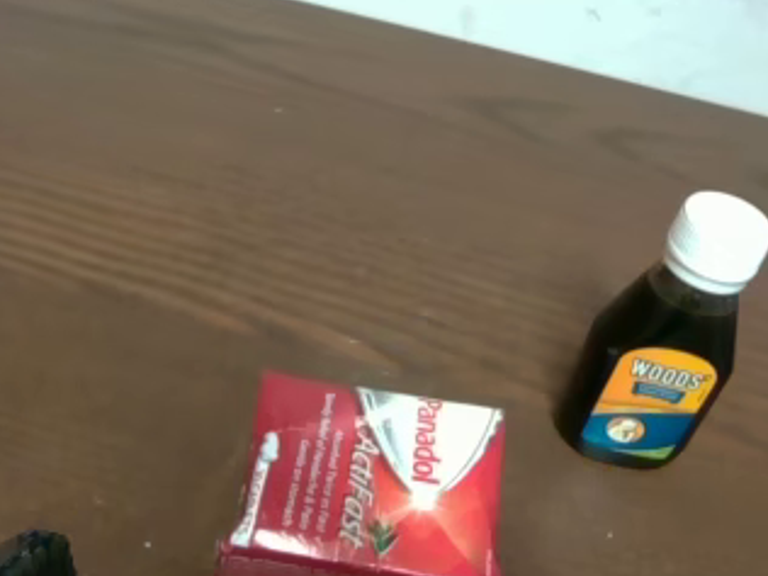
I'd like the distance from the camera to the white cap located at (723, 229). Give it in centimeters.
Around 25.0 cm.

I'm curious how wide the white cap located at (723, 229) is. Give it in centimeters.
Around 2.9 cm.

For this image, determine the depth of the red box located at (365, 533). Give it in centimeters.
Around 23.3 cm.

